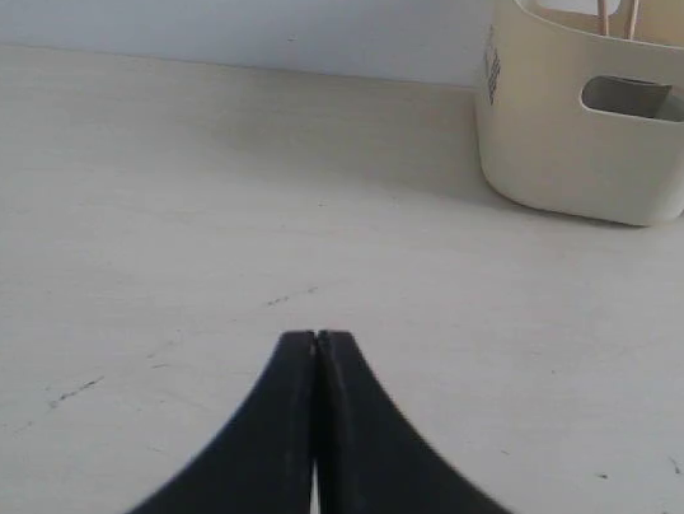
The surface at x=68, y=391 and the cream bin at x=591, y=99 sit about 14.7 inches from each other.
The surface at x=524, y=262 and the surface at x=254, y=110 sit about 11.2 inches from each other.
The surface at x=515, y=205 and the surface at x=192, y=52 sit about 14.6 inches from each other.
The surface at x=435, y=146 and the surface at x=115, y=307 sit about 12.5 inches from each other.
